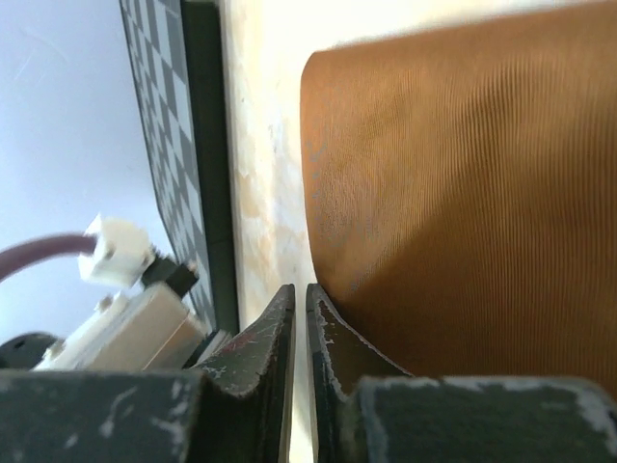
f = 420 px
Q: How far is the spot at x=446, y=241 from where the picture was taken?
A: 3.7 inches
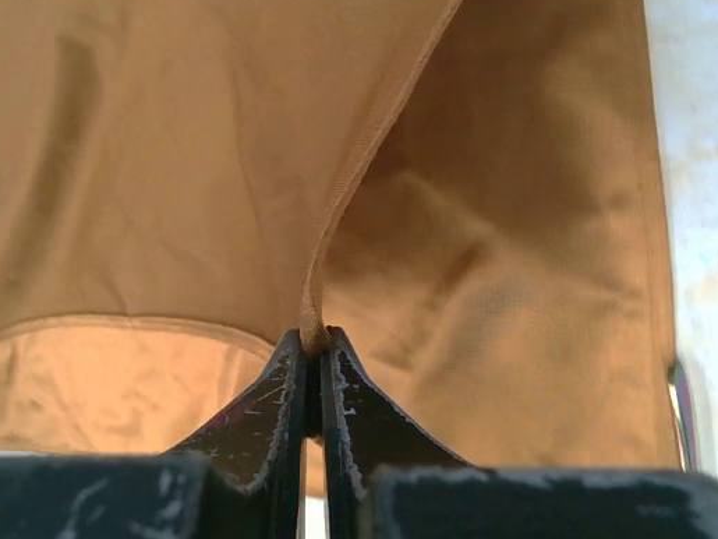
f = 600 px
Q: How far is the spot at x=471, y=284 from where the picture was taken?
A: 8.7 inches
